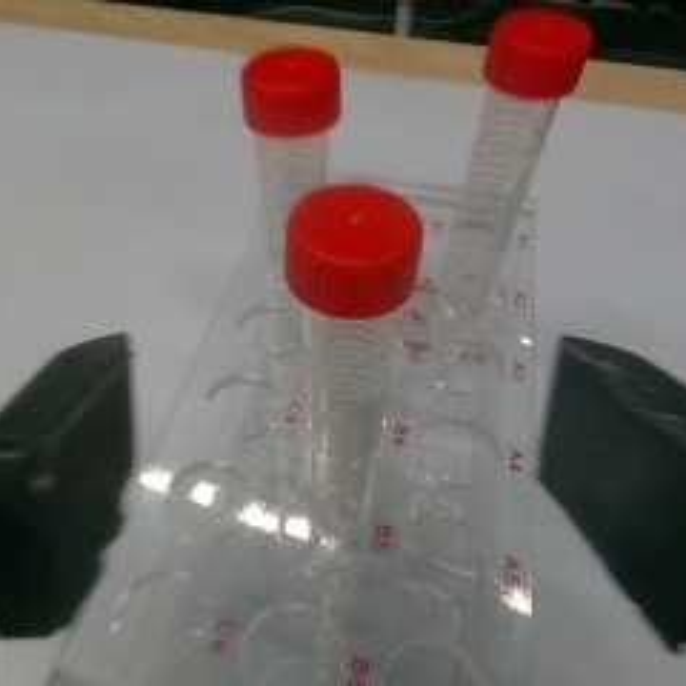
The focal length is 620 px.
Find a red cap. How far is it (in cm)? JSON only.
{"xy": [355, 235], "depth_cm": 9.0}
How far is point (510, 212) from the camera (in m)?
0.162
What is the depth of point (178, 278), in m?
0.271
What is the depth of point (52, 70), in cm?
39.9
